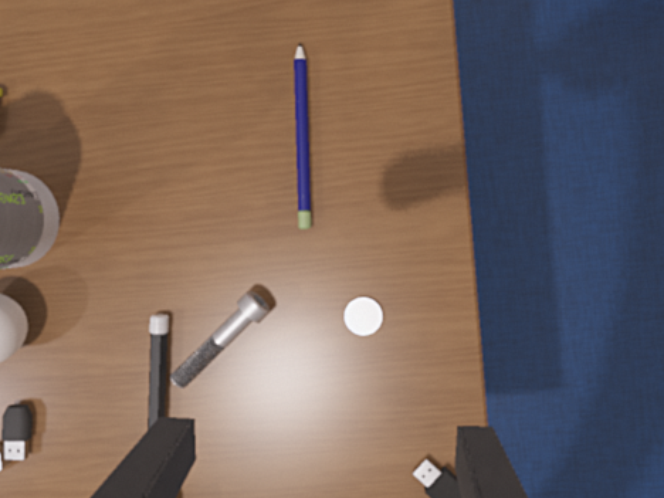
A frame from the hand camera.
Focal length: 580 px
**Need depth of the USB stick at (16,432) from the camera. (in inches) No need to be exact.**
14 inches

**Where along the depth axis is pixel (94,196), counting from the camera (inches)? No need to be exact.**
14 inches

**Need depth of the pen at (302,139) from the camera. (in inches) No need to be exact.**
13 inches

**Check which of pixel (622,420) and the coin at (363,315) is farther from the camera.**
pixel (622,420)

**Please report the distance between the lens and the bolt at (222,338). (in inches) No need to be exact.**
13 inches

